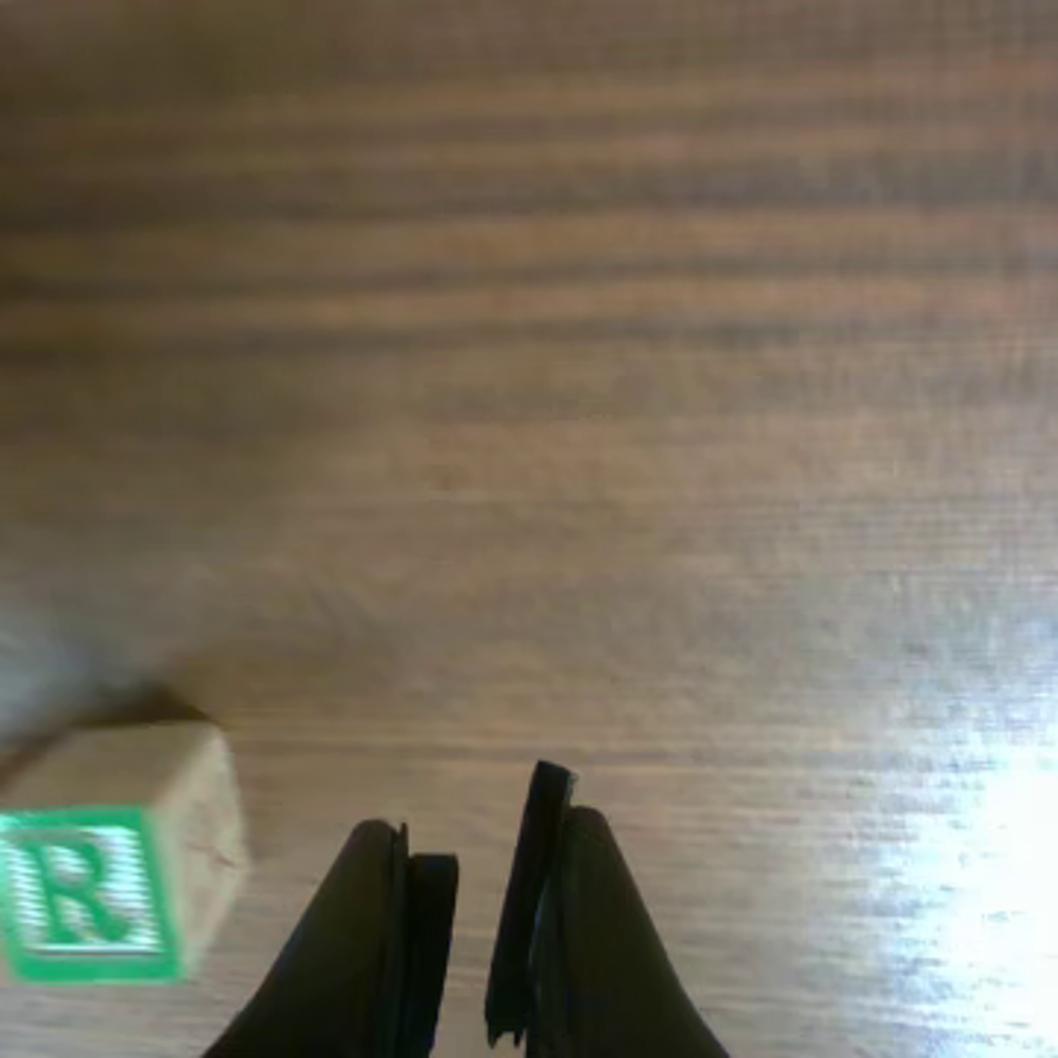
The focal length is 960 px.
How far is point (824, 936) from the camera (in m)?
0.161
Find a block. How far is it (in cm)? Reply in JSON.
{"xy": [113, 836], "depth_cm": 14.3}
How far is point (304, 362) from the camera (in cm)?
15.6
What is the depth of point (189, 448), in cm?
16.2
